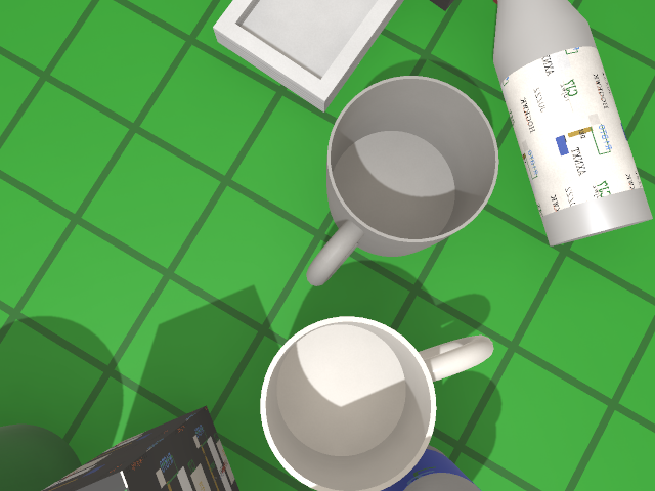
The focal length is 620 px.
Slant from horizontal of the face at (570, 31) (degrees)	12
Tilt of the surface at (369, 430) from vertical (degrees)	90
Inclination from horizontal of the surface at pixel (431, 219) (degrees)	0
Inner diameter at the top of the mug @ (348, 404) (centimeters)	6.7
